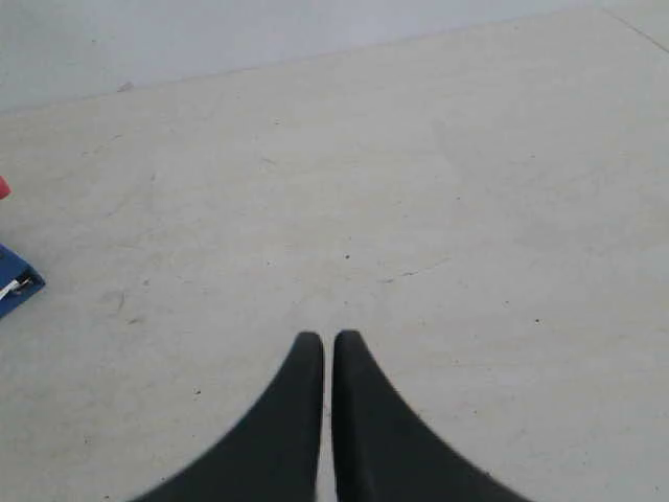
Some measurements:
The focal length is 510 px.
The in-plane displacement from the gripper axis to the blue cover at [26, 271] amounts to 0.224 m to the left and 0.091 m down.
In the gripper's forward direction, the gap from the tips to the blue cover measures 0.252 m.
